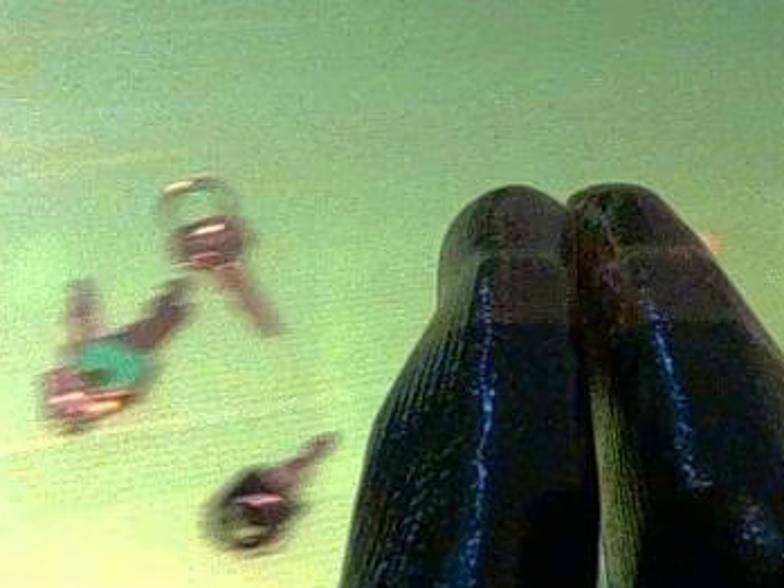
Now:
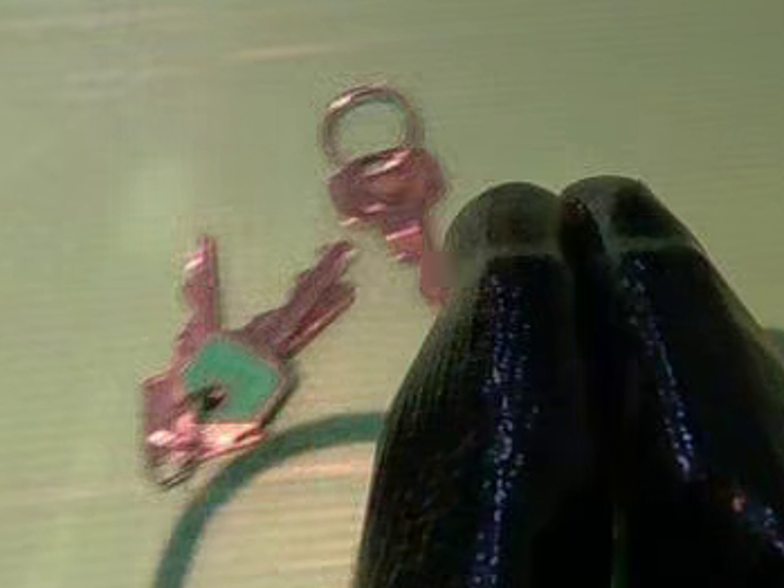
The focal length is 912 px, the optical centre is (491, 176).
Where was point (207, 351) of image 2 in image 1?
[90, 347]
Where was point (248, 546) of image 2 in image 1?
[127, 465]
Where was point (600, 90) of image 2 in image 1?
[350, 178]
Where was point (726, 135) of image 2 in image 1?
[431, 203]
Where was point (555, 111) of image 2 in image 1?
[321, 191]
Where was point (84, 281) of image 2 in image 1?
out of view
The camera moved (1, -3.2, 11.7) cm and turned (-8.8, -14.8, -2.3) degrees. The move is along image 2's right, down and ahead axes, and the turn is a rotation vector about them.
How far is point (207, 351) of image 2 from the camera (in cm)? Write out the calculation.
Same point in image 1: (90, 347)
Lens distortion: small
Without the rotation = (90, 347) rotated by (8.8, 14.8, 2.3) degrees = (349, 187)
Parallax in y = 187 - 351 = -164 px
Pixels from centre = 187 - 176 = 11 px
Depth = (focal length * move down - pixels from centre * move ahead) / parallax = (912 * (-3.2) - 11 * 11.7) / (-164) = (-2918.4 - 128.7) / (-164) = -3047.1 / (-164) = 18.6 cm
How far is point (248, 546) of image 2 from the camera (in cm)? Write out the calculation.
Same point in image 1: (127, 465)
Lens distortion: small
Without the rotation = (127, 465) rotated by (8.8, 14.8, 2.3) degrees = (380, 294)
Parallax in y = 294 - 546 = -252 px
Pixels from centre = 294 - 176 = 118 px
Depth = (focal length * move down - pixels from centre * move ahead) / parallax = (912 * (-3.2) - 118 * 11.7) / (-252) = (-2918.4 - 1380.6) / (-252) = -4299 / (-252) = 17.1 cm
